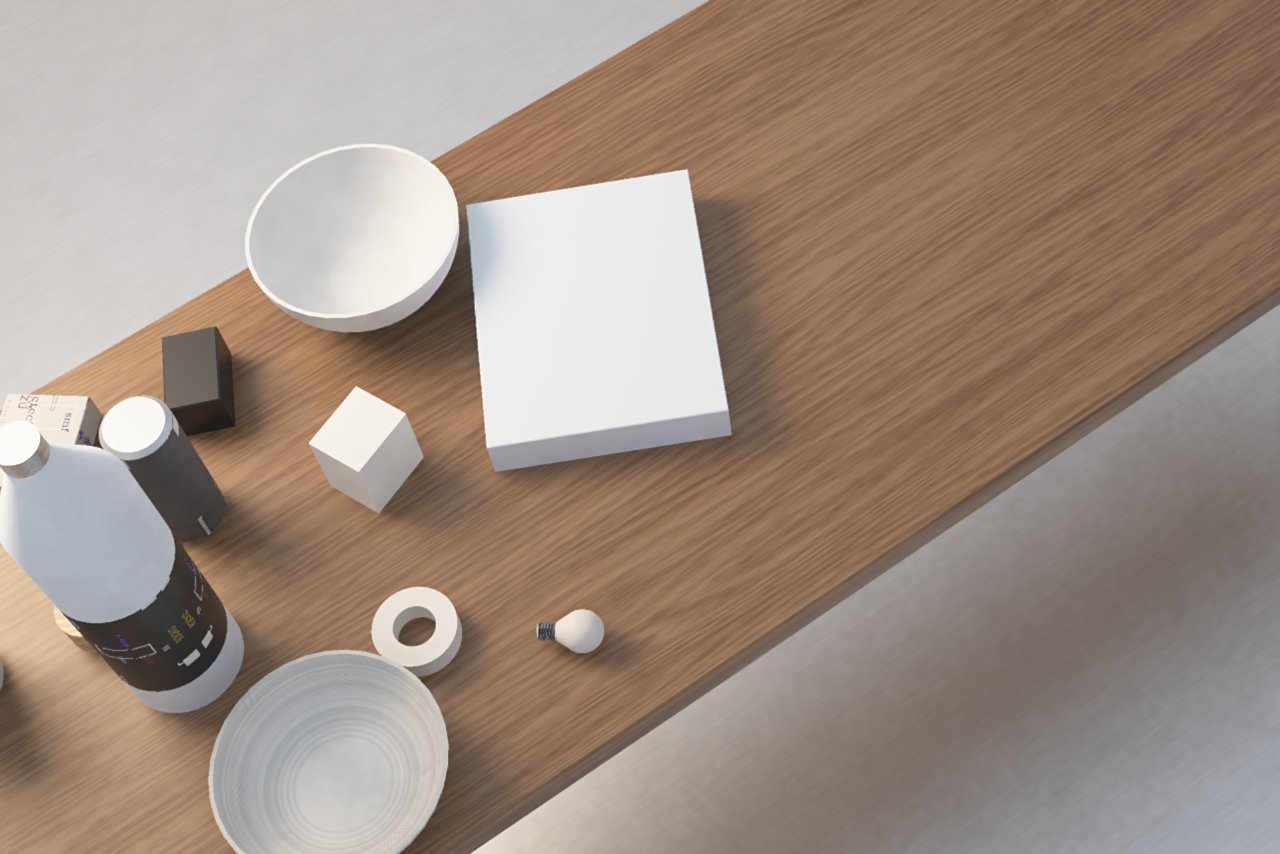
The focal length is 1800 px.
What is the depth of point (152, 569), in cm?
115.3
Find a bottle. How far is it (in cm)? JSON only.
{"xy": [115, 570], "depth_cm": 112.1}
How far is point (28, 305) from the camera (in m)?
2.334
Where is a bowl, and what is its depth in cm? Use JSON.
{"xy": [354, 237], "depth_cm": 149.5}
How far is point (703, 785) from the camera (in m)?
1.903
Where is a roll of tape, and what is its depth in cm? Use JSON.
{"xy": [409, 610], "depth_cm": 130.2}
